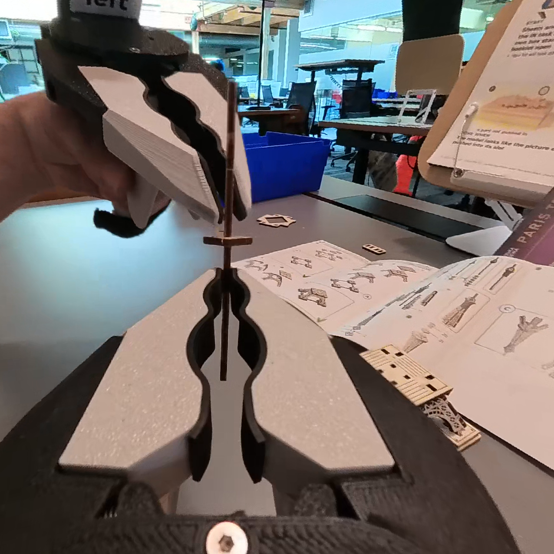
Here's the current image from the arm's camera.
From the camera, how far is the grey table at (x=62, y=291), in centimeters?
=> Roughly 35.5 centimeters.
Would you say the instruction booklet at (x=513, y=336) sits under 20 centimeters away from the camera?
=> no
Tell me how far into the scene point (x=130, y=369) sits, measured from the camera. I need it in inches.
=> Looks like 3.1 inches.
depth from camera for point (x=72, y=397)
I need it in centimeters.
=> The camera is 6.9 centimeters from point (x=72, y=397).
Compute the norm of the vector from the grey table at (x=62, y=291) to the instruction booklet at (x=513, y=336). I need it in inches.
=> Roughly 16.4 inches in a straight line.
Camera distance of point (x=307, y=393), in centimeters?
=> I'd say 7.8 centimeters.
